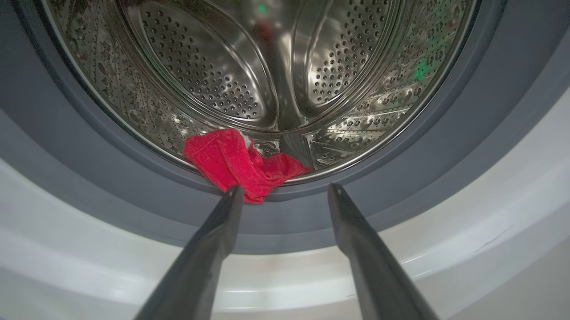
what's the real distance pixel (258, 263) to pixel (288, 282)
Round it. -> The vector from pixel (258, 263) to pixel (288, 282) has a length of 4 centimeters.
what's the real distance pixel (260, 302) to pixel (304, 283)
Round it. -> The vector from pixel (260, 302) to pixel (304, 283) has a length of 5 centimeters.
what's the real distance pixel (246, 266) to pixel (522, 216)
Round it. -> The vector from pixel (246, 266) to pixel (522, 216) has a length of 24 centimeters.
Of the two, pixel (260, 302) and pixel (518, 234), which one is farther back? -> From the camera's viewpoint, the farther of pixel (260, 302) and pixel (518, 234) is pixel (260, 302).
